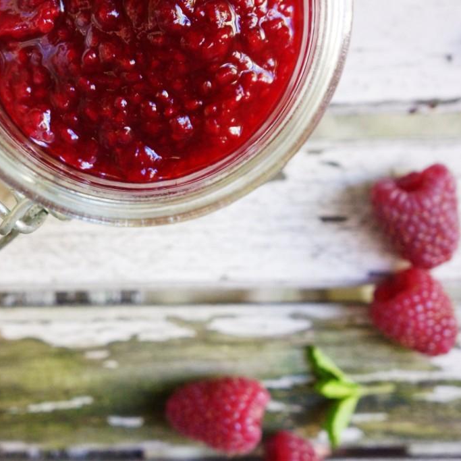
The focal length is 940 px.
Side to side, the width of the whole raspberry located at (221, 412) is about 18 millimetres.
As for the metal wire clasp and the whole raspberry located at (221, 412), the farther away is the whole raspberry.
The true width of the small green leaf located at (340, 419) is 6 millimetres.
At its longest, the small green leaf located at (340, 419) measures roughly 12 millimetres.
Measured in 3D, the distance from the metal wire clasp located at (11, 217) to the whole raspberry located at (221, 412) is 74 millimetres.
